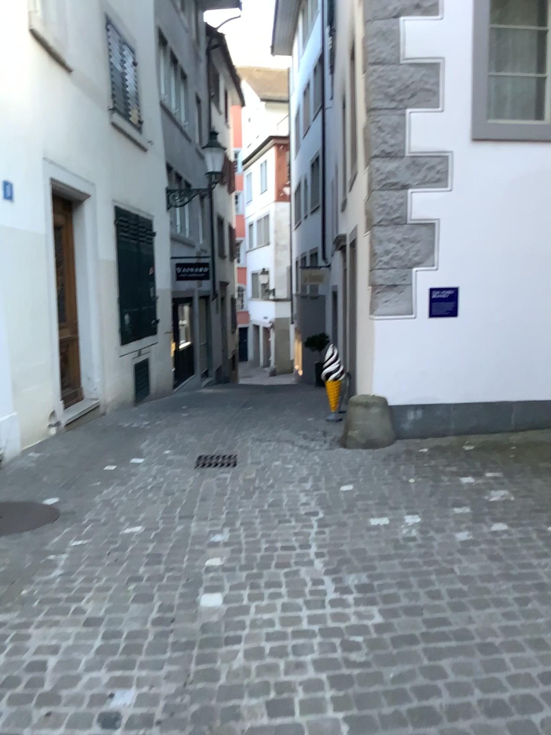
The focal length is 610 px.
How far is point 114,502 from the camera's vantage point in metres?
4.27

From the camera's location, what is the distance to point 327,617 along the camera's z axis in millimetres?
2559

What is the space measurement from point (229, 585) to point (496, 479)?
7.77 feet

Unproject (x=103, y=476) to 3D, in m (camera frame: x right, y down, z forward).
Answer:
(-1.38, 0.94, 4.92)

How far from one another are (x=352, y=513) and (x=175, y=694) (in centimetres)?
194

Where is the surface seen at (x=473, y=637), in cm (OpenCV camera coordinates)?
(76, 106, 233)

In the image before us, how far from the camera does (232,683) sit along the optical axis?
213 cm

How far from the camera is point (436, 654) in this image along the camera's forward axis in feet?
7.34

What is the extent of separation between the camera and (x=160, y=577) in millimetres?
3035

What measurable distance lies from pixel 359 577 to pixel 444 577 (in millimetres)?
399

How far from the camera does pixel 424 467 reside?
15.9ft

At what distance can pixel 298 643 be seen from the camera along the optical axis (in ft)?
7.77

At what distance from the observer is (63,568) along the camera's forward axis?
124 inches

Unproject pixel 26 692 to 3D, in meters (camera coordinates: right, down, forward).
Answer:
(-0.86, 1.15, 2.12)

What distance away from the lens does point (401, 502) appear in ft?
13.1
